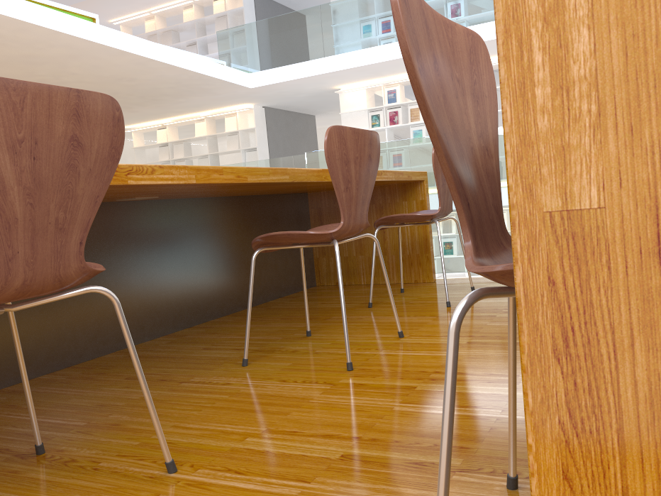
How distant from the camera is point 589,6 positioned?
25cm

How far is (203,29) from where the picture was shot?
11.5 m

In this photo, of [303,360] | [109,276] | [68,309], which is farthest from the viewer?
[109,276]

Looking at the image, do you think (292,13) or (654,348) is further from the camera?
(292,13)

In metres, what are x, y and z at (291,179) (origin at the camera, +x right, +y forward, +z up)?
(-0.13, 2.13, 0.23)

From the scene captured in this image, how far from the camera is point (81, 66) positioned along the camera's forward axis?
313 inches

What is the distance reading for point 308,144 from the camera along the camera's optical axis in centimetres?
1253

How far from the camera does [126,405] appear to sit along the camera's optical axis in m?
1.64

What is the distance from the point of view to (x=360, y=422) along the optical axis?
134 centimetres

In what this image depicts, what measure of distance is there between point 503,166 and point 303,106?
28.1 ft

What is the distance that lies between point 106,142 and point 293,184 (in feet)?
4.02

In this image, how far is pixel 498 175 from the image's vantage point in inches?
33.3

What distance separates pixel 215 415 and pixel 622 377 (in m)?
1.33

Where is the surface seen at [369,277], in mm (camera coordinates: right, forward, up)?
(224, 3583, -170)

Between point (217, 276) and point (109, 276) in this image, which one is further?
point (217, 276)

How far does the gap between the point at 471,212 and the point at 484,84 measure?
0.90ft

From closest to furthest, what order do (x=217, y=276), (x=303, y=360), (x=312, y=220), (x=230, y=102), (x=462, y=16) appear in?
(x=303, y=360) < (x=217, y=276) < (x=312, y=220) < (x=462, y=16) < (x=230, y=102)

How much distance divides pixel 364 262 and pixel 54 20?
5055 mm

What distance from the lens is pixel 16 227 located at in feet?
3.09

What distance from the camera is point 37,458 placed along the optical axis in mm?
1317

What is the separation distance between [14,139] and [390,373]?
3.67 feet

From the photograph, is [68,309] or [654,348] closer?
[654,348]

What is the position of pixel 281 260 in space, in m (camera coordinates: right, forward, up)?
(-0.27, 3.41, -0.07)
